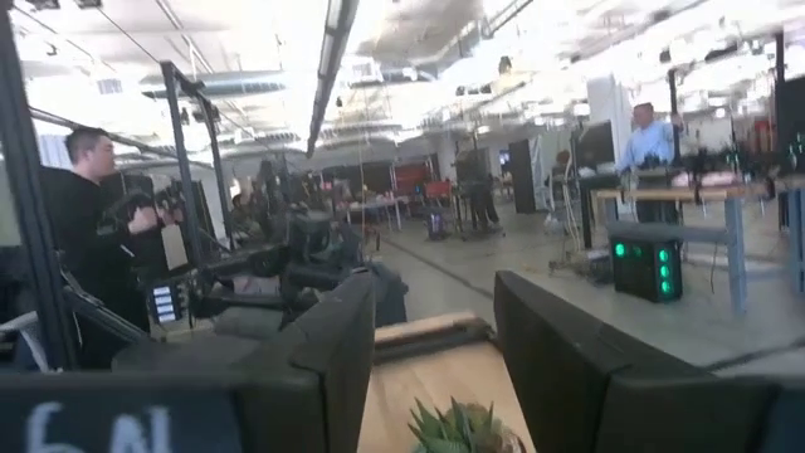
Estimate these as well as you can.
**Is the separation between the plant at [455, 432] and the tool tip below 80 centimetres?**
yes

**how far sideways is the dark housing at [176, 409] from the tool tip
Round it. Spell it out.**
left by three centimetres

